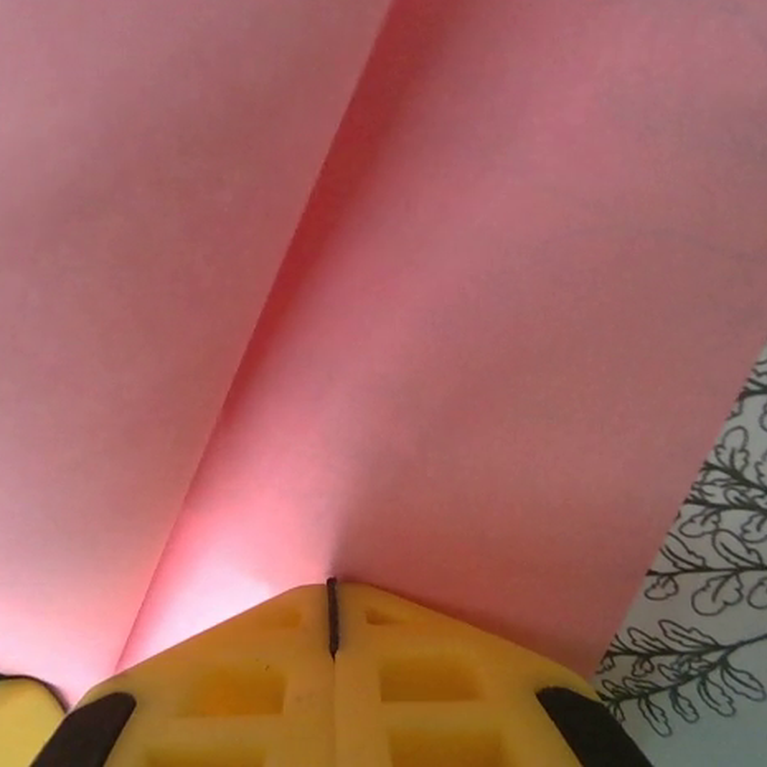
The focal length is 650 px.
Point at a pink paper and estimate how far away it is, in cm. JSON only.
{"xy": [583, 174], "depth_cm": 6.0}
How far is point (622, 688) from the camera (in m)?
0.073
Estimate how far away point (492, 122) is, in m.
0.063
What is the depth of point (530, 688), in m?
0.062
